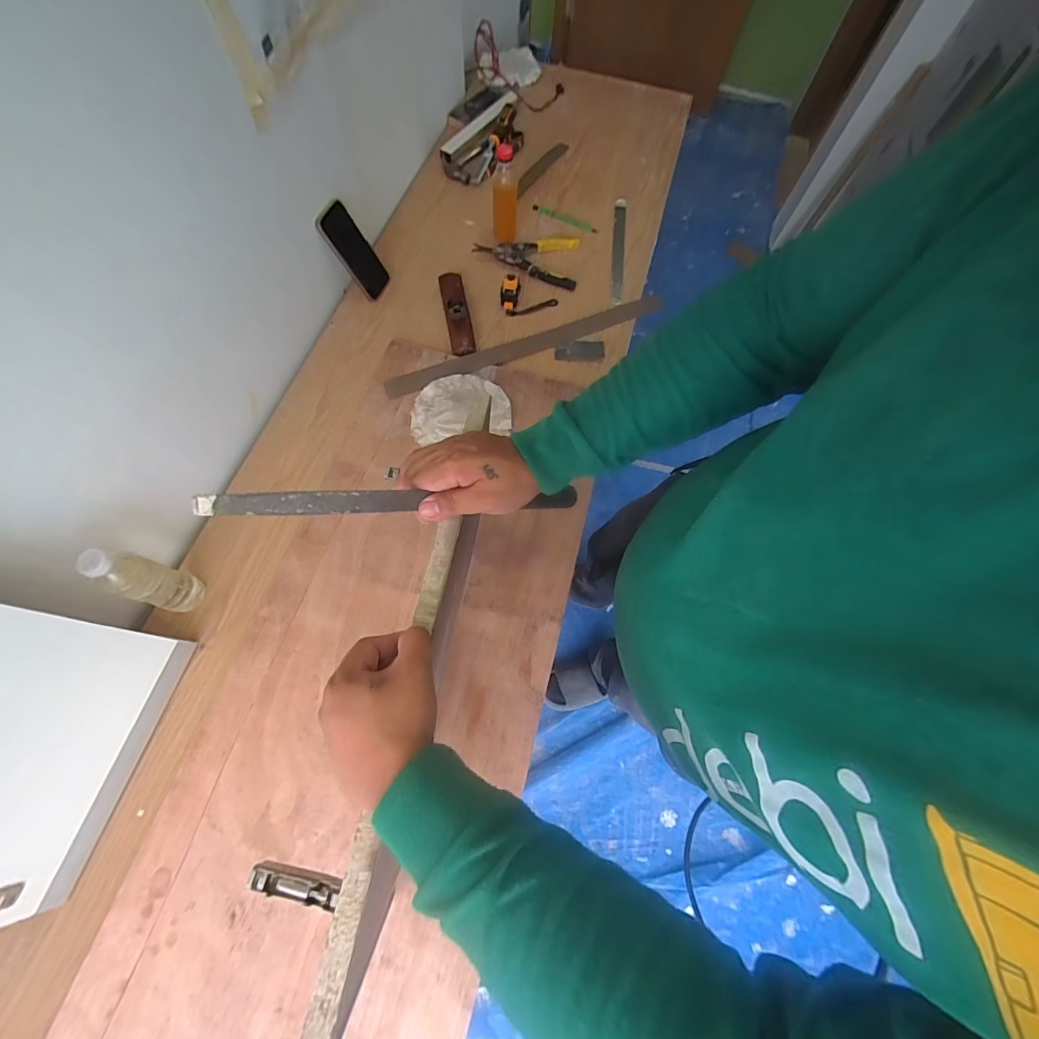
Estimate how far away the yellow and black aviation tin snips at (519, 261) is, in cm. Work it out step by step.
Opposite edges: (477, 243), (573, 250)
Real span parallel to the image plane ≈ 21.0 cm
Apparent span = √((573 - 477)² + (250 - 243)²) = 96 px
Focal length ≈ 450 px
Distance = focal length × real span / apparent span = 450 × 21.0 / 96 = 98.4 cm
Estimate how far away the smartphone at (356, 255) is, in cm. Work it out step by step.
Opposite edges: (325, 209), (381, 293)
Real span parallel to the image plane ≈ 19.7 cm
Apparent span = √((381 - 325)² + (293 - 209)²) = 101 px
Distance = focal length × real span / apparent span = 450 × 19.7 / 101 = 87.8 cm
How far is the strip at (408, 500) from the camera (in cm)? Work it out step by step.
Opposite edges: (191, 505), (577, 498)
Real span parallel to the image plane ≈ 33.8 cm
Apparent span = √((577 - 191)² + (505 - 498)²) = 386 px
Distance = focal length × real span / apparent span = 450 × 33.8 / 386 = 39.4 cm
